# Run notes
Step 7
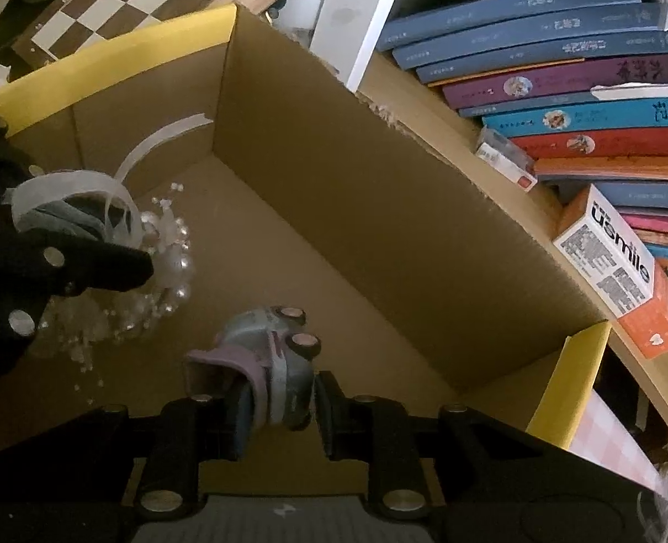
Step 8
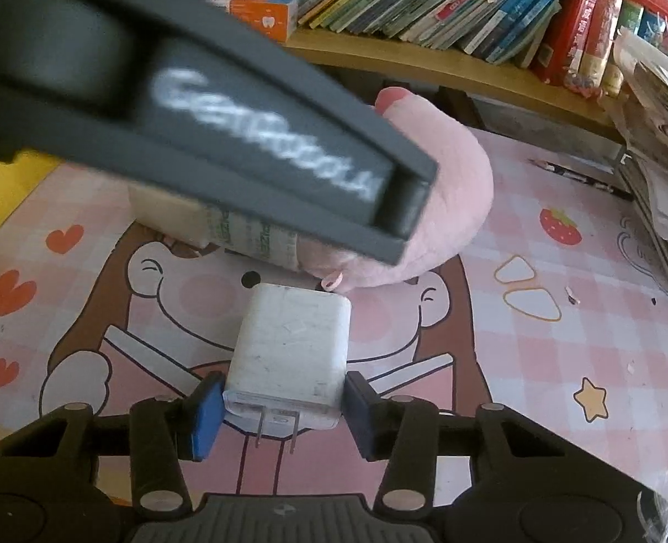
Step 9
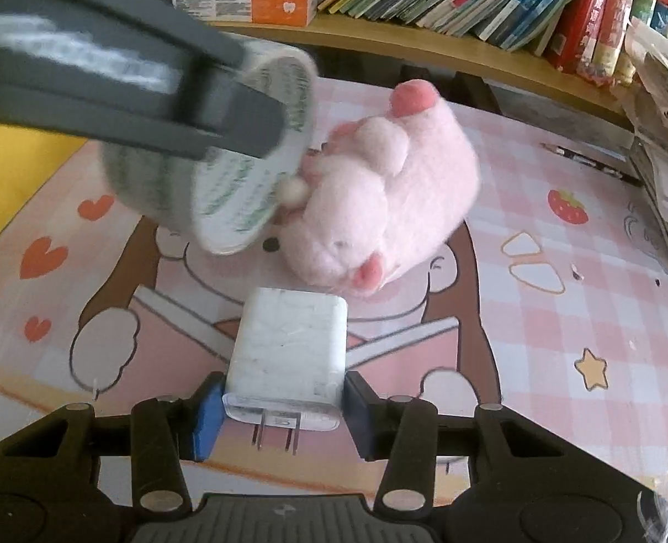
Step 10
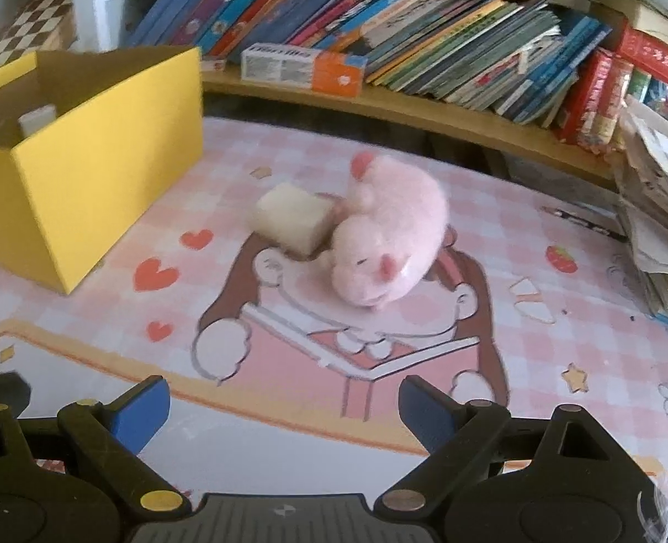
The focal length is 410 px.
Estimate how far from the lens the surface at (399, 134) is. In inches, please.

26.8 in.

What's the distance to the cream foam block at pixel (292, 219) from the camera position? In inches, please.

11.9 in.

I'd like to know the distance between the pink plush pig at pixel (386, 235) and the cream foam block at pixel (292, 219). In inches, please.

3.2 in.

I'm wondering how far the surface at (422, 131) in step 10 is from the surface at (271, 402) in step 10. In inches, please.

24.6 in.

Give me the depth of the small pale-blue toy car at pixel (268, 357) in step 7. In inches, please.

5.3 in.

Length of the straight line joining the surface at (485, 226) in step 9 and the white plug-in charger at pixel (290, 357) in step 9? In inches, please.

6.8 in.

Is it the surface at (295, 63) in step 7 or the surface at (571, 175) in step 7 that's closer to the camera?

The surface at (295, 63) in step 7.

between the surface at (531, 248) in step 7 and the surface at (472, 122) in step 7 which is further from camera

The surface at (472, 122) in step 7.

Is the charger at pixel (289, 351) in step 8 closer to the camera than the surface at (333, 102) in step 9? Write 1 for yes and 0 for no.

1

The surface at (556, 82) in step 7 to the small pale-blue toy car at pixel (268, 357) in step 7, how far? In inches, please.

11.2 in.

